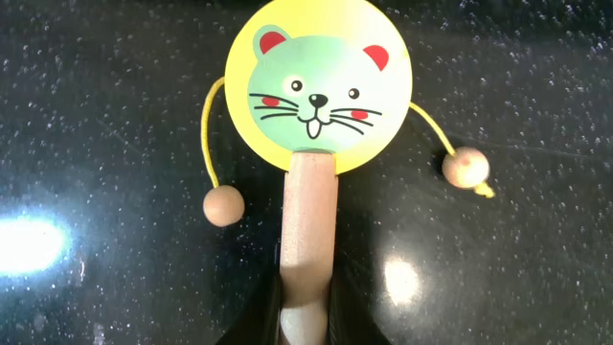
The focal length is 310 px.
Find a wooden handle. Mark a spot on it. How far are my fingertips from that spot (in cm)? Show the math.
Where the fingertips would meet: pixel (305, 271), depth ~ 9.9 cm
Wooden handle: pixel (311, 181), depth ~ 7.6 cm
Ahead = object depth - fingertip depth = 7.6 - 9.9 = -2.3 cm
Right of the fingertips ~ 0.1 cm
Down from the fingertips ~ -2.9 cm
Total distance = sqrt(ahead**2 + right**2 + down**2) = sqrt((-2.3)**2 + 0.1**2 + (-2.9)**2) = 3.7 cm
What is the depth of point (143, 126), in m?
0.10
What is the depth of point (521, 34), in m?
0.10
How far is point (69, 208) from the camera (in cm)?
9.7
